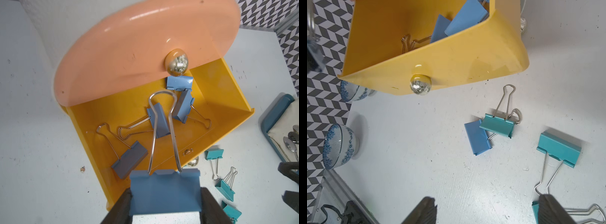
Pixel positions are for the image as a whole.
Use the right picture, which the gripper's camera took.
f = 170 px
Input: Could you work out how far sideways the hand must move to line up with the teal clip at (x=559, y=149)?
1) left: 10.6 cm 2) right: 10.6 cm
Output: 2
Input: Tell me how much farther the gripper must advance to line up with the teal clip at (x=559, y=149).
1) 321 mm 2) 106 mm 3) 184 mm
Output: 2
